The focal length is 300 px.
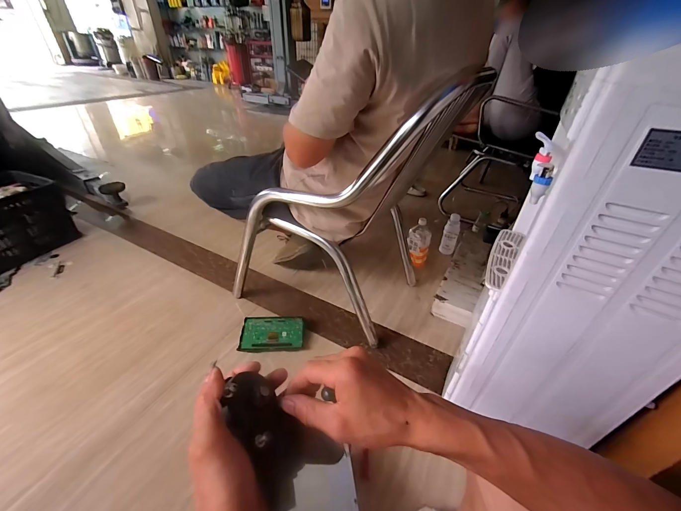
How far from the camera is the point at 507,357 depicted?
0.53m

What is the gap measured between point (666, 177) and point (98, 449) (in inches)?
46.73

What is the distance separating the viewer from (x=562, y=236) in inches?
15.39

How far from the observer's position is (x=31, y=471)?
708 mm

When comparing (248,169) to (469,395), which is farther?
(248,169)

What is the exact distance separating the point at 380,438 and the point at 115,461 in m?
0.81

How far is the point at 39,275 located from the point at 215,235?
2.596 ft

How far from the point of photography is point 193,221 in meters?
1.89

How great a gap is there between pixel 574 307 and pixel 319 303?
0.80m

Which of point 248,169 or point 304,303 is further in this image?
point 304,303

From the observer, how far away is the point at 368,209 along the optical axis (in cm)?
72.7

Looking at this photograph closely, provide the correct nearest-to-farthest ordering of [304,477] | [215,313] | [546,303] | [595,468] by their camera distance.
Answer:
[595,468] → [546,303] → [304,477] → [215,313]

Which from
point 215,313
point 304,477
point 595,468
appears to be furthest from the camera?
point 215,313

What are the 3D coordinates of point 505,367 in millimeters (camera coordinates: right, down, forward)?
(308, 209, 551)

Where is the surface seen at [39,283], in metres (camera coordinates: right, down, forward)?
(-1.253, 0.115, 1.228)

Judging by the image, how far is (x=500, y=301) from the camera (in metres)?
0.49

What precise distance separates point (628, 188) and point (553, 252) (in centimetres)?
10.8

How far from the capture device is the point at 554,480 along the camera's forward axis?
235mm

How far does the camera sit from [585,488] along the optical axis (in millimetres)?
231

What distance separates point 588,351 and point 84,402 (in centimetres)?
119.7

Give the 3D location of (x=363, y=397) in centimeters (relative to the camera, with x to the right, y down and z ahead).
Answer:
(2.0, 12.5, 25.9)

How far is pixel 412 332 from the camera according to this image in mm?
1010

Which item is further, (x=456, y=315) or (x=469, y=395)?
(x=456, y=315)
